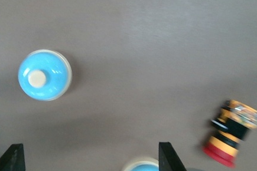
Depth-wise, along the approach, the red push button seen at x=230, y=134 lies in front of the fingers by 10.0 cm.
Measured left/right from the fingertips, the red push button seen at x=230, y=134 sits 15.8 cm right.
